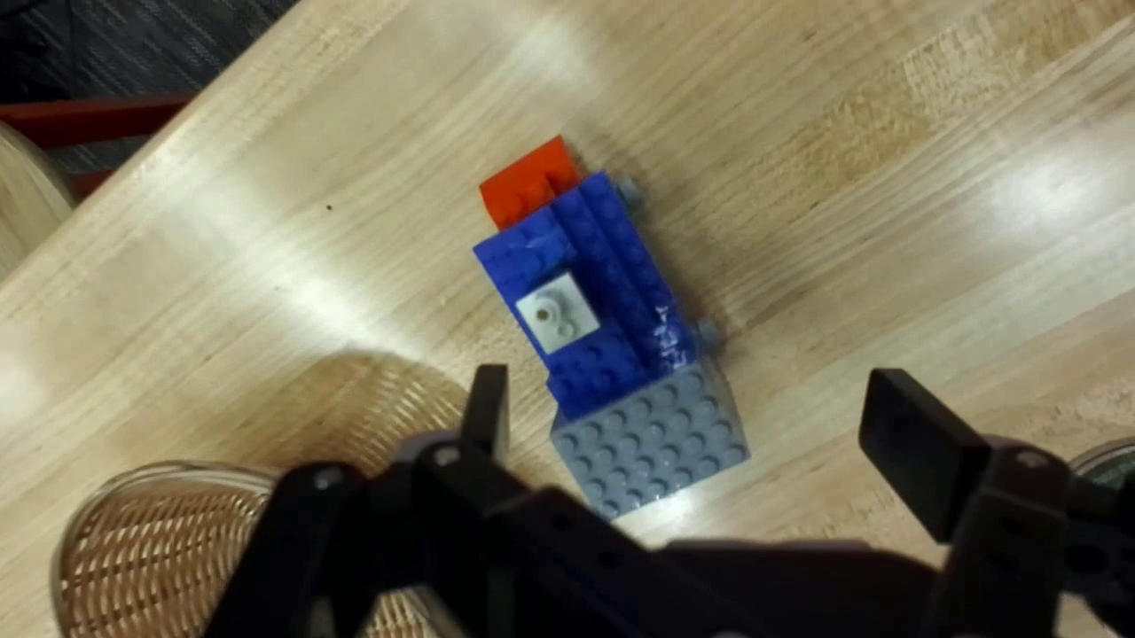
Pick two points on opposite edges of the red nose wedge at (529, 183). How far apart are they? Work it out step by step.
Actual size ≈ 3.2 cm
Opposite edges: (486, 210), (572, 157)
Size in pixels = √((572 − 486)² + (210 − 157)²) = 101 px
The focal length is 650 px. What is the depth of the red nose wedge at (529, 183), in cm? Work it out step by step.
Depth = focal length × actual size / size in pixels = 650 × 3.2 / 101 = 20.6 cm
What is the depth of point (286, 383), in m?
0.27
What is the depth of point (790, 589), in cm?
8.6
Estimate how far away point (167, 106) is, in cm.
87.3
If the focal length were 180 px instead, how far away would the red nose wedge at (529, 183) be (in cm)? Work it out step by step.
Depth = focal length × actual size / size in pixels = 180 × 3.2 / 101 = 5.7 cm
